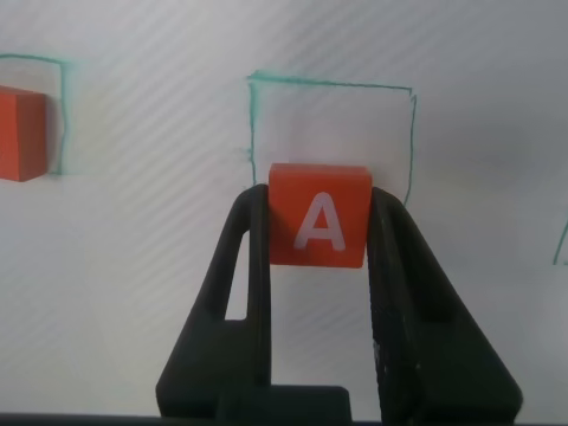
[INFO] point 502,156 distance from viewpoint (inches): 5.4
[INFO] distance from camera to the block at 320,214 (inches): 4.5
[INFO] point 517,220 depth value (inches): 5.7
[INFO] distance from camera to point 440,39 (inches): 5.0
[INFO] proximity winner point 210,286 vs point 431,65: point 210,286
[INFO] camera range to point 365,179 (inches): 4.4
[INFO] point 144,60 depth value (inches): 5.2
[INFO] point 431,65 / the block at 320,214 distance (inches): 2.5
